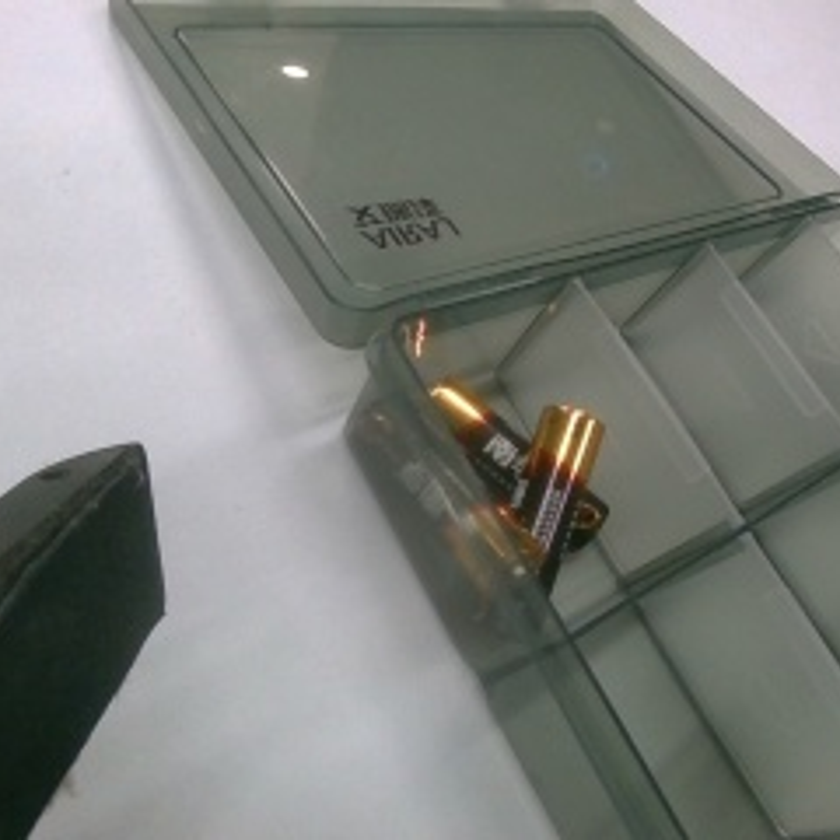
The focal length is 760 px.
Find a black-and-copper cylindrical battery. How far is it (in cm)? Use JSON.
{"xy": [568, 428], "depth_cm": 15.5}
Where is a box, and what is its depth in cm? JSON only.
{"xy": [537, 215], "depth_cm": 23.7}
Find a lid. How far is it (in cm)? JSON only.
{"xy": [460, 145], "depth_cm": 23.8}
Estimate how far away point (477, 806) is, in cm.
14.7
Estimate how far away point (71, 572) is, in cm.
7.0
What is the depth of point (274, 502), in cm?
16.0
